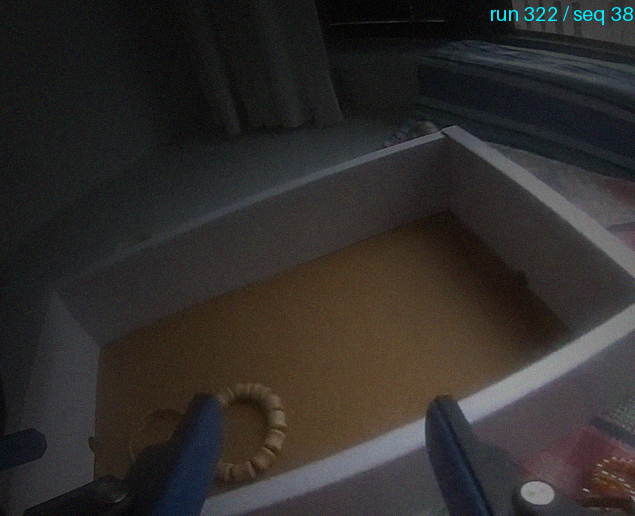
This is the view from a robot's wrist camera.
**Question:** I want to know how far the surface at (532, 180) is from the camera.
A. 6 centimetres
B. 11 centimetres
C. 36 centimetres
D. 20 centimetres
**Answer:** C

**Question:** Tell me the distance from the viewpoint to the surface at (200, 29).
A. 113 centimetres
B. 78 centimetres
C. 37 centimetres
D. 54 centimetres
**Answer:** B

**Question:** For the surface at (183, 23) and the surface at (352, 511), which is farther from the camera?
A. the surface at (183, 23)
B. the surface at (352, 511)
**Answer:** A

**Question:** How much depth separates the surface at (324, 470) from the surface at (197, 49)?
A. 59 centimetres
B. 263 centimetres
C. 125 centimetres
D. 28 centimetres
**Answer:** A

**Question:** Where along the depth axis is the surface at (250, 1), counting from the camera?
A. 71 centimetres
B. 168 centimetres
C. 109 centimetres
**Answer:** A

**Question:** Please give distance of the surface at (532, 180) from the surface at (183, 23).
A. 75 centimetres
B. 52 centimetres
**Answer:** A

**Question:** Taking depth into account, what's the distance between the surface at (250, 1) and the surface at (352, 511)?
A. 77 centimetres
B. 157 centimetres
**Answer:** A

